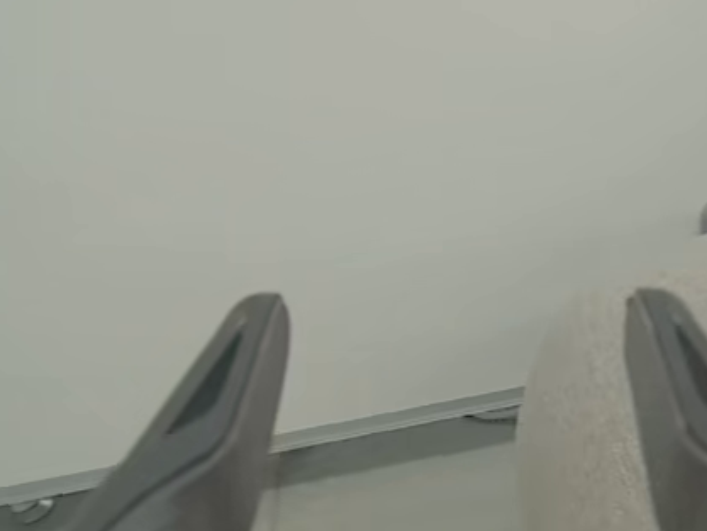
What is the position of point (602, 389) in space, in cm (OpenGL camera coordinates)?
(10.9, -5.5, -36.5)

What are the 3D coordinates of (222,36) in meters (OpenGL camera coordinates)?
(-0.097, 0.169, -0.620)

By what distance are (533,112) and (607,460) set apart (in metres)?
0.383

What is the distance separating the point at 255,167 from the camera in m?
0.674

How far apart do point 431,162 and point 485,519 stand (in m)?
0.315

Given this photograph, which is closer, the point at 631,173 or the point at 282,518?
the point at 631,173

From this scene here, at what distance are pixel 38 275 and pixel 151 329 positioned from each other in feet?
0.334

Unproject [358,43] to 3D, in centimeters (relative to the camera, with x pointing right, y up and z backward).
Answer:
(0.3, 16.8, -62.7)

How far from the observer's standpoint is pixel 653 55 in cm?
64.0

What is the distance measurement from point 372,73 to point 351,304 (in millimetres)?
211

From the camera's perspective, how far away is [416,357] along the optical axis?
77.7cm

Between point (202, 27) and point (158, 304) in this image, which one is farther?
point (158, 304)

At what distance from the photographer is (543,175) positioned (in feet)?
2.263

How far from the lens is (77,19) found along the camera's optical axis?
61.0cm

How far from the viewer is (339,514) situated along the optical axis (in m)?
0.787

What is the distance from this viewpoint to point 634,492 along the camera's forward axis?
0.313m

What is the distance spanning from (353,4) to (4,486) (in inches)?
21.58

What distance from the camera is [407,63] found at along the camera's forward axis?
636 millimetres

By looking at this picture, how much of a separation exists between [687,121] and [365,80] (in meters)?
0.273

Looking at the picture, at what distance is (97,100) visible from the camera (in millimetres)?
642
